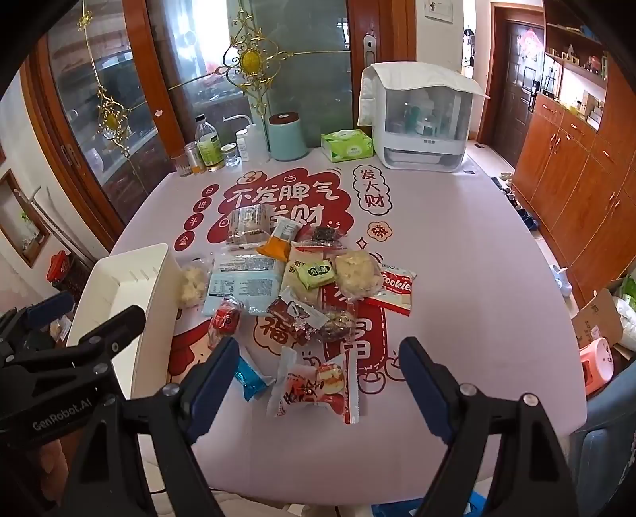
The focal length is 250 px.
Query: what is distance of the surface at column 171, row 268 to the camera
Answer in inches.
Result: Around 14.9 in
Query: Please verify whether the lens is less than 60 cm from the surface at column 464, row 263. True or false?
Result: True
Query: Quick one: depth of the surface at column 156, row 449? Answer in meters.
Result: Around 0.045 m
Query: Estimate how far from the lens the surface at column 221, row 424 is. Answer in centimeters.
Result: Around 27.8 cm
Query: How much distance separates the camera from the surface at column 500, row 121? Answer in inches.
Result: Around 78.1 in
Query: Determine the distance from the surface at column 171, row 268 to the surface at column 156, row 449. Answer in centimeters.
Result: Around 40.1 cm
